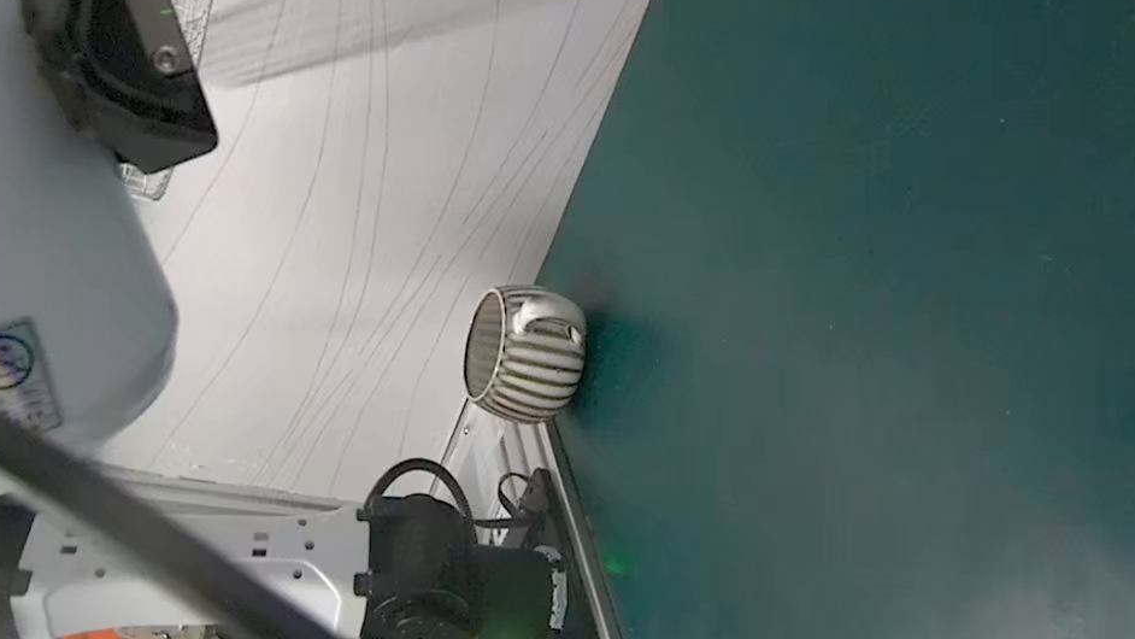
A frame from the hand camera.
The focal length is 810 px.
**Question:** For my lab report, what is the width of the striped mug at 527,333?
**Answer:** Approximately 9.9 cm

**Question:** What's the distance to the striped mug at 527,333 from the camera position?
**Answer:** Approximately 61.2 cm

